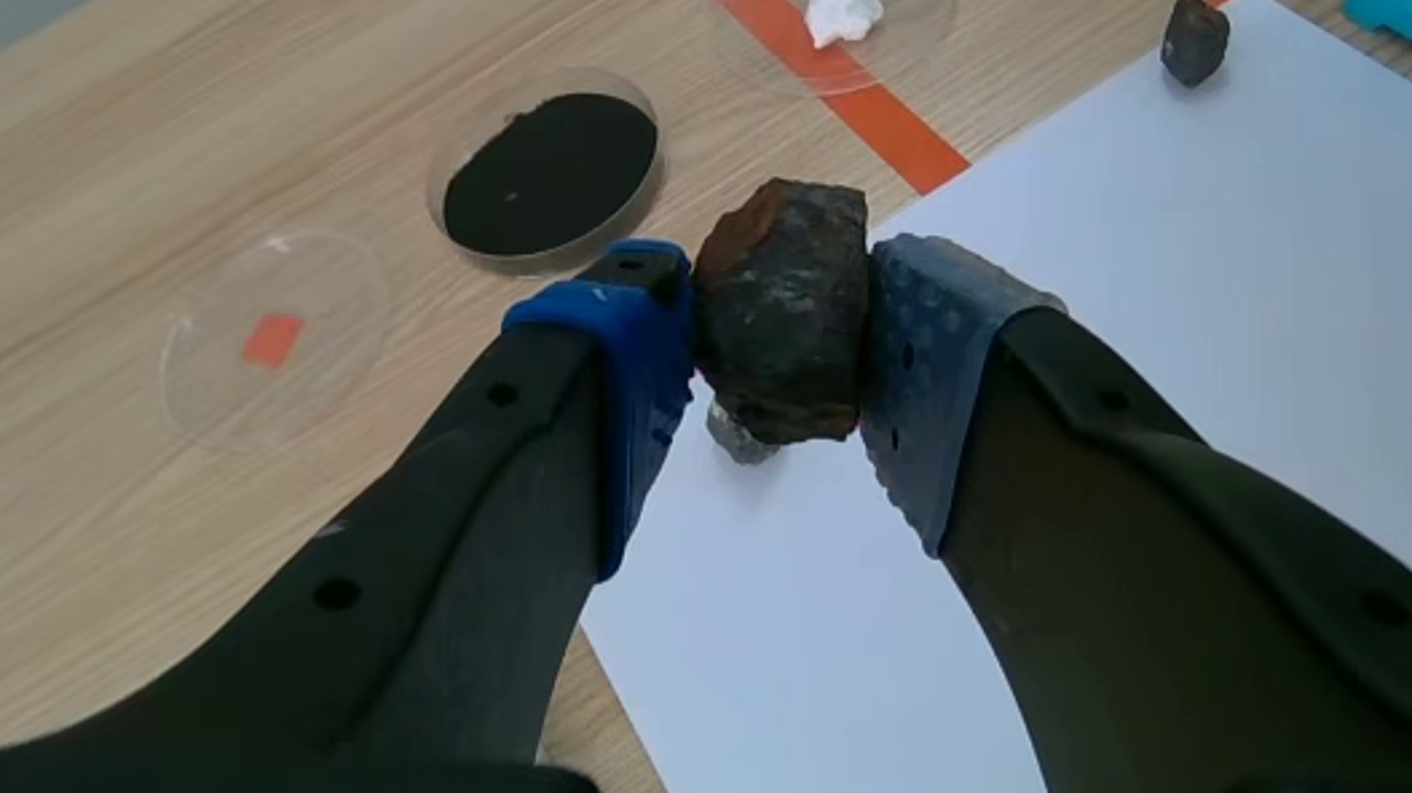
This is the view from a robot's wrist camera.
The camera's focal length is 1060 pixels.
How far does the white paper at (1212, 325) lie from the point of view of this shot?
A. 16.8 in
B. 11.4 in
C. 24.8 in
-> B.
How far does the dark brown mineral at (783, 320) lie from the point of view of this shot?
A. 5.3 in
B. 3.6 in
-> A.
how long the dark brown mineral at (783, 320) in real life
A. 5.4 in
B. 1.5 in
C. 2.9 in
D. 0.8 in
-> B.
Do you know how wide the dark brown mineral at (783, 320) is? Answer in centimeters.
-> 2.3 cm
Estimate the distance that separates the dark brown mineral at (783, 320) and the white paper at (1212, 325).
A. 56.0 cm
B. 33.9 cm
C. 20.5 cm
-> C.
